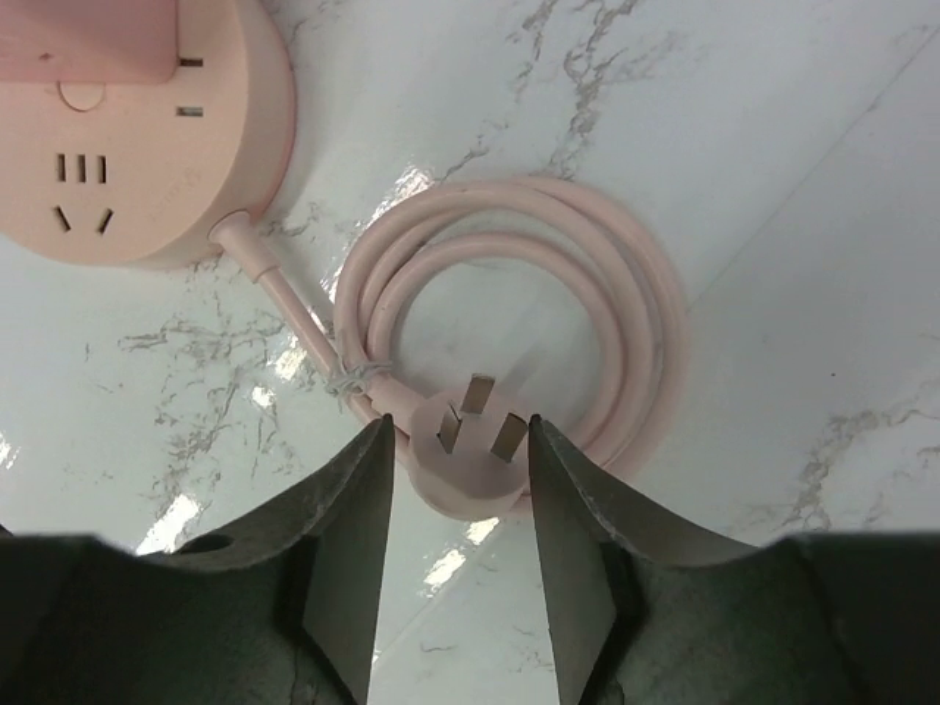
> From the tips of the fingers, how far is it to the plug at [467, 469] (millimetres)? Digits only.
14
